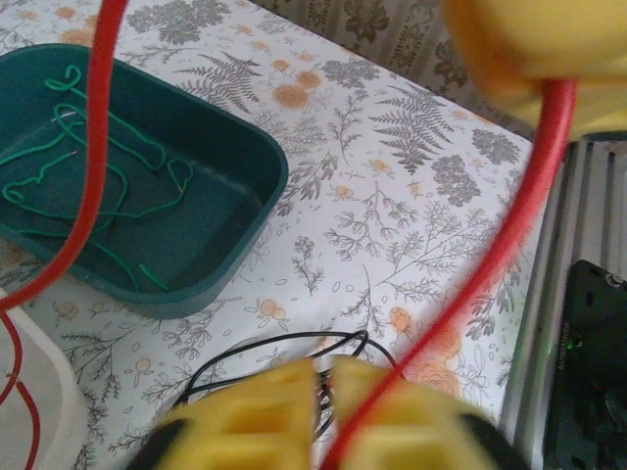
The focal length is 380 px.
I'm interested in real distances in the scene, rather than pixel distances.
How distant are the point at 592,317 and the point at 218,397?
376 mm

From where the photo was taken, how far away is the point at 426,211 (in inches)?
14.86

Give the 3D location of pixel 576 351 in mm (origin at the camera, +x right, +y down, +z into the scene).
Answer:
(212, 94, 308)

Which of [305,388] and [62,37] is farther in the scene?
[62,37]

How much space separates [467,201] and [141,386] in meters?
0.337

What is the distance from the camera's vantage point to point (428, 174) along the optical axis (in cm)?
40.5

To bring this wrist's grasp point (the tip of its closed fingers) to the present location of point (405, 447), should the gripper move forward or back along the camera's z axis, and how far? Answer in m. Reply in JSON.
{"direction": "back", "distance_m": 0.035}

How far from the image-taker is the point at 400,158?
0.410m

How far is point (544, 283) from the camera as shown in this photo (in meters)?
0.359

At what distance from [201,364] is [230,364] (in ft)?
0.065

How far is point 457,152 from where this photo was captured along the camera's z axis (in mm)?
434

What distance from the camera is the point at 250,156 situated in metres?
0.317

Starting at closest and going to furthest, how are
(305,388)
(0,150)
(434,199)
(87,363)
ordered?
1. (305,388)
2. (87,363)
3. (0,150)
4. (434,199)

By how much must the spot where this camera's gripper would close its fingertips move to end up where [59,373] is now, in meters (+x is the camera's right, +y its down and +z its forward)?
(-0.128, 0.033, 0.091)

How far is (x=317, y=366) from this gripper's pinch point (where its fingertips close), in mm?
193

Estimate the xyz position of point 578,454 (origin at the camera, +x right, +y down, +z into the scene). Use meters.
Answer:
(0.187, 0.156, 0.270)

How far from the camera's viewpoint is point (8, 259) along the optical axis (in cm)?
27.4

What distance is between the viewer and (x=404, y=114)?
1.482 ft

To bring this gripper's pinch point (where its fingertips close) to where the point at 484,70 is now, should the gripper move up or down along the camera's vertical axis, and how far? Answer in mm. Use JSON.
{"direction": "up", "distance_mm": 53}

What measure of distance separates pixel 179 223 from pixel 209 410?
267 mm

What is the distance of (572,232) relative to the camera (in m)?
0.404

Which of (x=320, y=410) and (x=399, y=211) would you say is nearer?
(x=320, y=410)

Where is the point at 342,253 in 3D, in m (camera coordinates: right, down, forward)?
(0.022, 0.015, 0.332)

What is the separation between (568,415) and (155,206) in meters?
0.362

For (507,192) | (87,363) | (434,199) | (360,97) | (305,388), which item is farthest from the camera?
(360,97)

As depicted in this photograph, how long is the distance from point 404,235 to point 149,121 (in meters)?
0.252

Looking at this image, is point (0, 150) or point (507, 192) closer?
point (0, 150)
